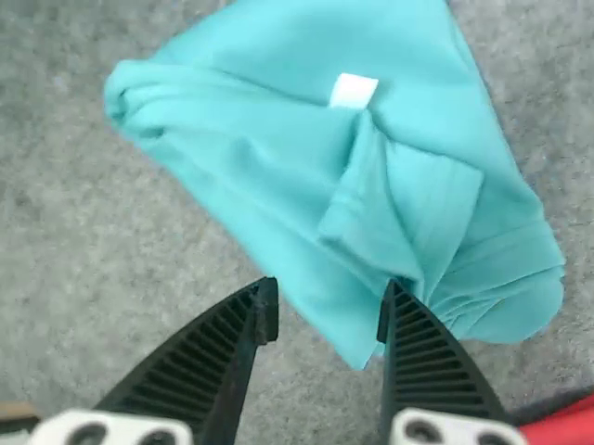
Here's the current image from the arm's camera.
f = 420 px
From the small white label near (354,89) to the teal shirt near (325,167) it is 0.04 meters.
